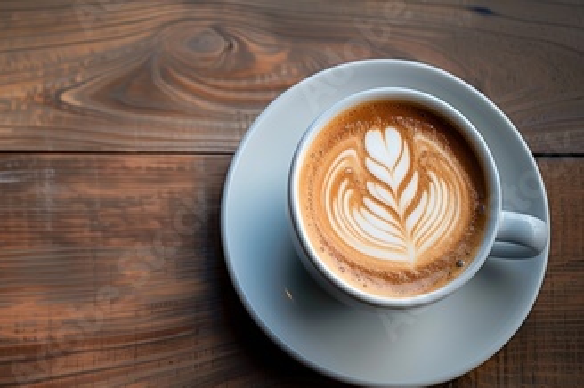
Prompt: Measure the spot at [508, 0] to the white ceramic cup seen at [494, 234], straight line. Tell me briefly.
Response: Looks like 0.156 m.

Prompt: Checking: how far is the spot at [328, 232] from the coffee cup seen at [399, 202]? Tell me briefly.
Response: That's roughly 0.035 m.

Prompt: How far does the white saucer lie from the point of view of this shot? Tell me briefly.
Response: I'd estimate 0.579 m.

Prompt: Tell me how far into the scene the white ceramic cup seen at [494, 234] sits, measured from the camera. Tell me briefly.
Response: Somewhere near 0.542 m.

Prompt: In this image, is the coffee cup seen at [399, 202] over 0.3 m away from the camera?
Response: yes

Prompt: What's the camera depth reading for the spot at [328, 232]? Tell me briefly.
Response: The camera is 0.559 m from the spot at [328, 232].

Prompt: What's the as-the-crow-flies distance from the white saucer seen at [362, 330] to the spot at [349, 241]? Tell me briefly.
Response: Approximately 0.048 m.

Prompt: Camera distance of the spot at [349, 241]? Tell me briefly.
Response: About 0.557 m.

